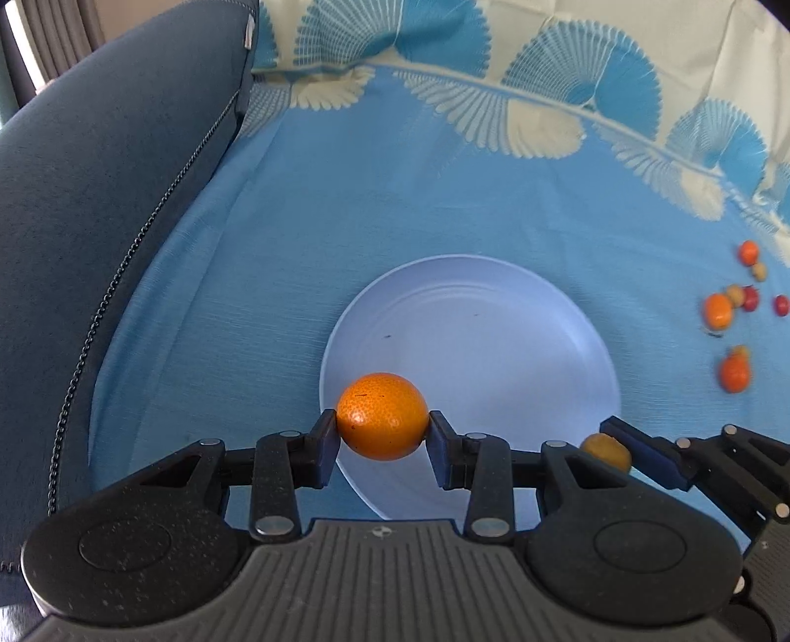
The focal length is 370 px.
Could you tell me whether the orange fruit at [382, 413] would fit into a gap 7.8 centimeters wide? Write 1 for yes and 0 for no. 1
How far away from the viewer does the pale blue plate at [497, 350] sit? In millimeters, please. It's 246 millimeters away.
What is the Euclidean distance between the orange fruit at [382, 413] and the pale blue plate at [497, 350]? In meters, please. My estimate is 0.144 meters.
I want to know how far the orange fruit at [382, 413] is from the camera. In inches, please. It's about 5.0 inches away.
